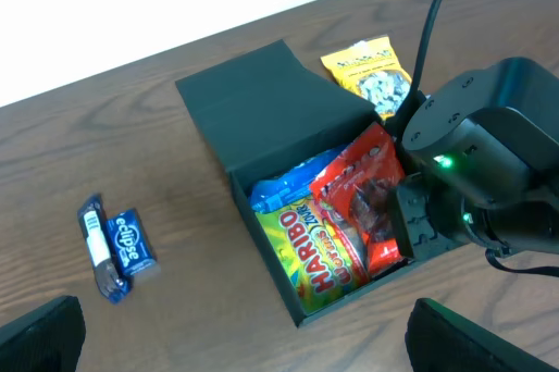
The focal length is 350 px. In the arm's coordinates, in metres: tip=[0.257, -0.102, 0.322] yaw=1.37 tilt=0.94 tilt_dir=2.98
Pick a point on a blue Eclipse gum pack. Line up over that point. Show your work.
Blue Eclipse gum pack: pixel (136, 260)
Spot straight below the gripper: (258, 362)
Offset right in the picture ≈ -0.145 m
Offset up in the picture ≈ 0.110 m
Picture right, in the arm's axes = (cos(yaw), sin(yaw)) = (cos(1.37), sin(1.37)) = (0.199, 0.980)
Picture up, in the arm's axes = (-sin(yaw), cos(yaw)) = (-0.980, 0.199)
Move = offset right × picture right + offset up × picture up = -0.145 × (0.199, 0.980) + 0.110 × (-0.980, 0.199) = (-0.137, -0.120) m
Goal = tip + move = (0.257, -0.102) + (-0.137, -0.120) = (0.120, -0.222) m
Length of the move = √((-0.137)² + (-0.120)²) = 0.182 m
Lined up already (within 0.02 m)? 0.182 ≥ 0.02, so no
